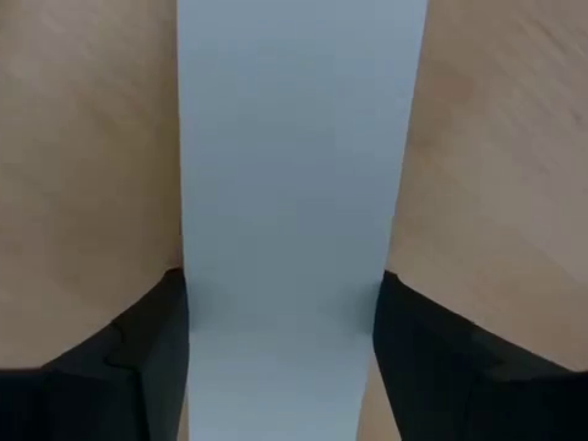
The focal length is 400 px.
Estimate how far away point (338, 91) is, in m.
0.085
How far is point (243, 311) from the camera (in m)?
0.103
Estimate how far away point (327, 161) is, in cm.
9.0
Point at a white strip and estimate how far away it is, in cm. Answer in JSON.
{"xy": [299, 66], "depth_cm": 8.3}
